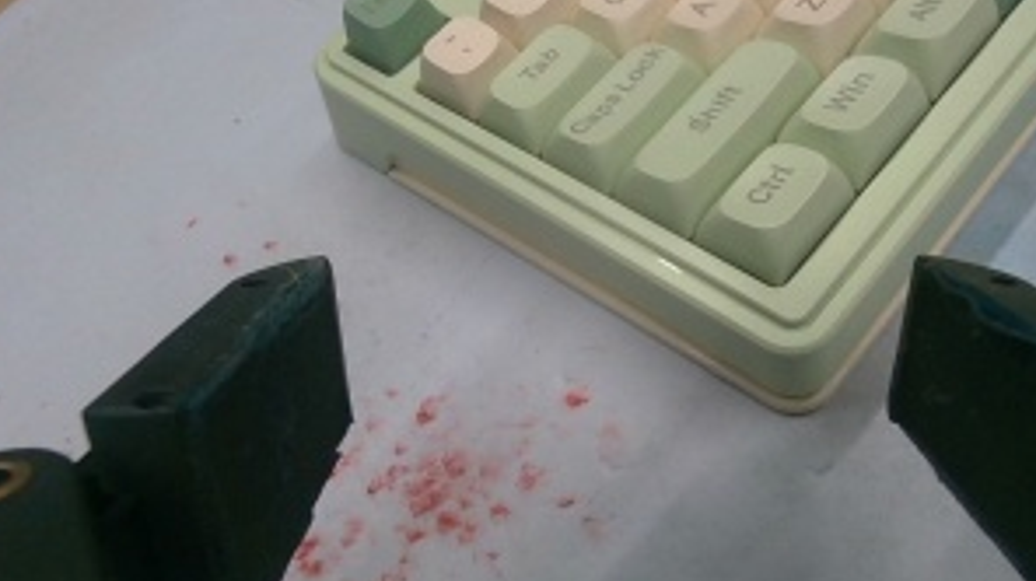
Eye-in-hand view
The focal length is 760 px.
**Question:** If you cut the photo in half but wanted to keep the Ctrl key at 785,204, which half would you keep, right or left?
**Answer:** right

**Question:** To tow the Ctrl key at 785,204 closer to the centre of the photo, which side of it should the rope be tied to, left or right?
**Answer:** left

